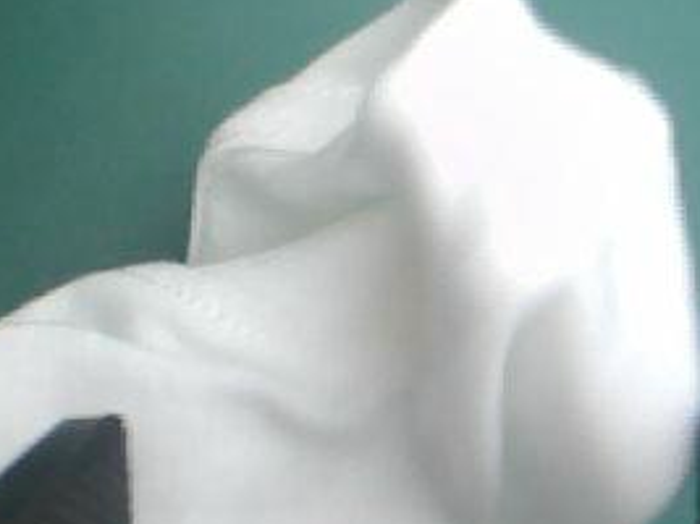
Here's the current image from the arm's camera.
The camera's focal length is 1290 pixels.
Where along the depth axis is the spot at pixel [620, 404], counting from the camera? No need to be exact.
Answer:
roughly 12 centimetres
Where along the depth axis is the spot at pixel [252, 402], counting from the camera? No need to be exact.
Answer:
roughly 14 centimetres
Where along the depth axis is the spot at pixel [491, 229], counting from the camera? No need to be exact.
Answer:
roughly 13 centimetres
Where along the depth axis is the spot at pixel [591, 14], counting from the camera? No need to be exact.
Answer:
roughly 19 centimetres
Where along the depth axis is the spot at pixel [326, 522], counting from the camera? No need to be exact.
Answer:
roughly 14 centimetres
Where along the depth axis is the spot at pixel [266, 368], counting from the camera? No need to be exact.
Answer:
roughly 14 centimetres
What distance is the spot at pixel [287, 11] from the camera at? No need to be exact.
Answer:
roughly 18 centimetres
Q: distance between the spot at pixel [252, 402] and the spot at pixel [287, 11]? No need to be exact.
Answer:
roughly 7 centimetres
